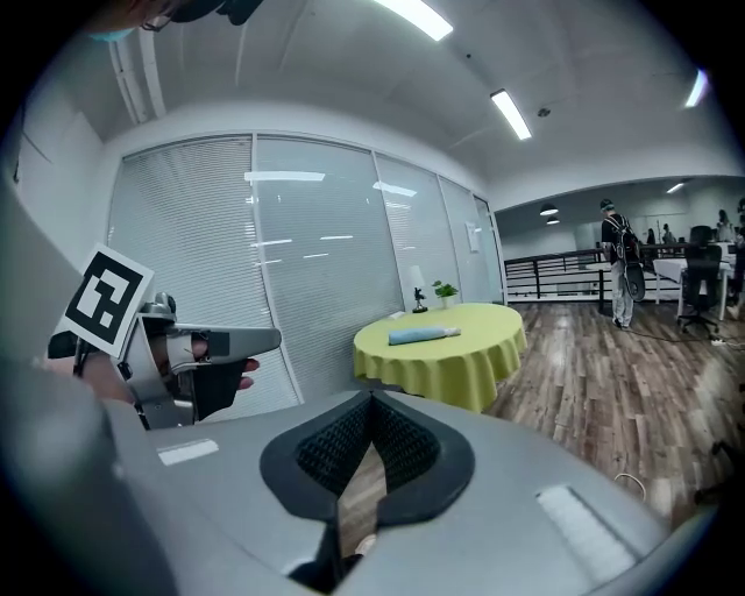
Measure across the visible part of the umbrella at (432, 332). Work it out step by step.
Physical size ≈ 33.4 cm
Edge pixels: (389, 338), (460, 329)
Size in the image = √((460 − 389)² + (338 − 329)²) = 72 px
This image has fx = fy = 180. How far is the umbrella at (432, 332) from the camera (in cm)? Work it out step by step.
Depth = focal length × physical size ÷ size in the image = 180 × 33.4 ÷ 72 = 83.5 cm
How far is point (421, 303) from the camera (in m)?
1.82
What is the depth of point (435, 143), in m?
2.22
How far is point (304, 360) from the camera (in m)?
1.15
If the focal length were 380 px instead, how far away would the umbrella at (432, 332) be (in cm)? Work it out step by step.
Depth = focal length × physical size ÷ size in the image = 380 × 33.4 ÷ 72 = 176.3 cm
